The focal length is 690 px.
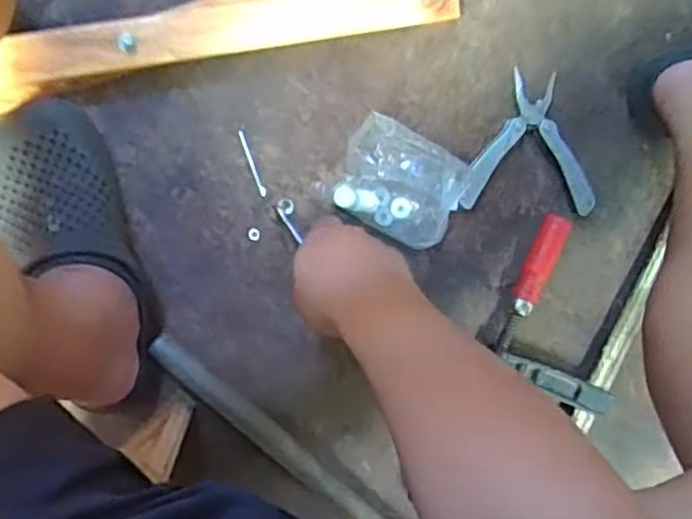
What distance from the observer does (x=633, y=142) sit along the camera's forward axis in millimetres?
706

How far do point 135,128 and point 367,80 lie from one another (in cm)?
22.6

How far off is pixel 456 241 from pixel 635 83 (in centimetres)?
24.9

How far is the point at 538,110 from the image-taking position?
26.84 inches

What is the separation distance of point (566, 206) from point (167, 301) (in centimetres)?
41.6

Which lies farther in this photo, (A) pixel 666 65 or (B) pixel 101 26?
(A) pixel 666 65

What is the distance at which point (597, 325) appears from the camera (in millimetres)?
725

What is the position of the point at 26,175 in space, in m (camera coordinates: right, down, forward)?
(-0.273, -0.072, 0.593)

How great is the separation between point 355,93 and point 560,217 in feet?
0.790

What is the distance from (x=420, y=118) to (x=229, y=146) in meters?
0.189

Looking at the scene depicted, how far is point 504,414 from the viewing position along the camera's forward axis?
37.2 cm

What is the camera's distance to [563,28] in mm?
677

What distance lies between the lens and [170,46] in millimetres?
614

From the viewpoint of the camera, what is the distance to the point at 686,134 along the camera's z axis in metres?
0.626

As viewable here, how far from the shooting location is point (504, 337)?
69.9cm

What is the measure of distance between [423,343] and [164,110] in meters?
0.365

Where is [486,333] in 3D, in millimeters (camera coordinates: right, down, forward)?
(146, 77, 711)

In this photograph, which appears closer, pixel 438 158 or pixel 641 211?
pixel 438 158

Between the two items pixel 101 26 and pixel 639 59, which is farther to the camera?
pixel 639 59

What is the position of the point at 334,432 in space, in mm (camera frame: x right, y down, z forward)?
(-11, 174, 697)

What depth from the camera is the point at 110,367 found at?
581 mm
